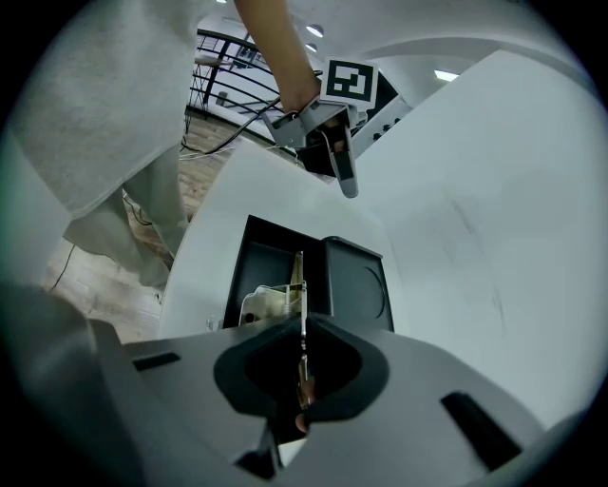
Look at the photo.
Let me check the distance from the tray at pixel column 255, row 265 to point column 211, row 121. A rough figure will do.
=> about 1926mm
Let me check the distance from point column 371, row 245 to point column 250, row 250. A rough figure will do.
=> about 375mm
Let me check the distance from point column 388, row 123 to point column 290, row 253. A rough figure will do.
=> about 4897mm
Let me check the distance from point column 367, row 135 to point column 350, row 116. A rough figure will do.
=> about 4376mm
Report the depth value at the tray at pixel column 255, row 265. A rough figure will do.
=> about 196mm
Compute the depth of point column 290, row 253 in camera coordinates. A rough figure will do.
=> about 233mm
